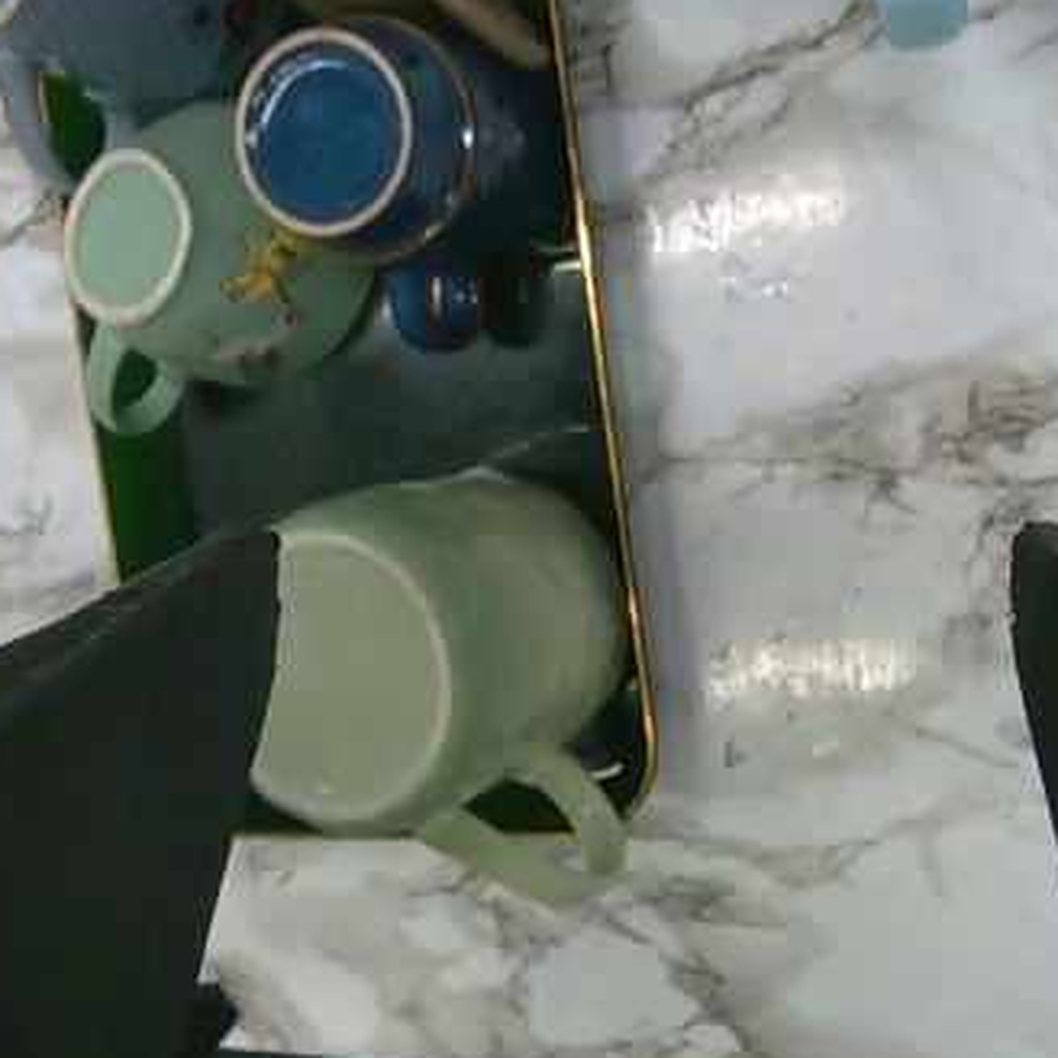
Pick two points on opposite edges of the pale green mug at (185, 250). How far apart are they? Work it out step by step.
True span ≈ 8.1 cm
Edge pixels: (134, 147), (252, 384)
Apparent span = sqrt((252 - 134)^2 + (384 - 147)^2) = 265 px
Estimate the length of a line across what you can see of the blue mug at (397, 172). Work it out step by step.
True span ≈ 6.8 cm
Edge pixels: (329, 248), (500, 59)
Apparent span = sqrt((500 - 329)^2 + (248 - 59)^2) = 255 px
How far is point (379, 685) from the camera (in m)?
0.303
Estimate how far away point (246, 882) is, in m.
0.440
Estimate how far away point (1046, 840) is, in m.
0.355
